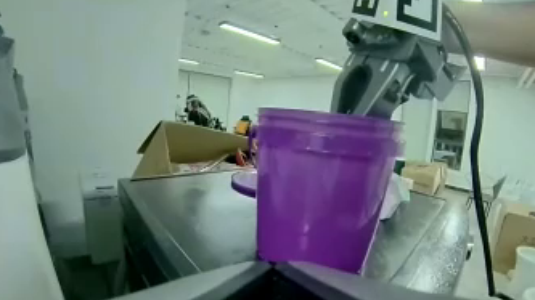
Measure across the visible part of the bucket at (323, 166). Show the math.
Physical span ≈ 12.4 cm
Edges: (258, 183), (383, 197)
Span in the image = √((383 − 258)² + (197 − 183)²) = 126 px
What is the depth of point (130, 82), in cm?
130.2
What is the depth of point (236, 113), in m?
5.330
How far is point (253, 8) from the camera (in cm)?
324.4
